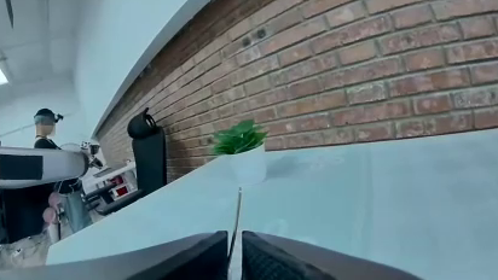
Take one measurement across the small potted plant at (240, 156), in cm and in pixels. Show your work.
Physical size ≈ 16.6 cm
Endpoints: (240, 122), (240, 184)
Size in pixels = 184 - 122 = 62 px
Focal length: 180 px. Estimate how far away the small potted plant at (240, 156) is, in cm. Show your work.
Depth = focal length · physical size / size in pixels = 180 · 16.6 / 62 = 48.2 cm
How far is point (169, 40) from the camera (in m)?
0.86
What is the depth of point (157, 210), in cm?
47.3
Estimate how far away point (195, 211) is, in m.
0.42
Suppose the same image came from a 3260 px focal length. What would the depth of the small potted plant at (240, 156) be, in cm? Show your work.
Depth = focal length · physical size / size in pixels = 3260 · 16.6 / 62 = 872.8 cm
